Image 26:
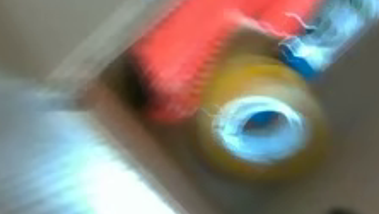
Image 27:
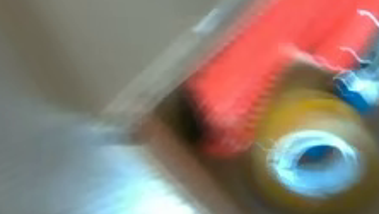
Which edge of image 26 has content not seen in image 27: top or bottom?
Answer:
Bottom.
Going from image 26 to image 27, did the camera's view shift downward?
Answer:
No.
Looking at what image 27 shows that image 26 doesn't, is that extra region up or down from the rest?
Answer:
Up.
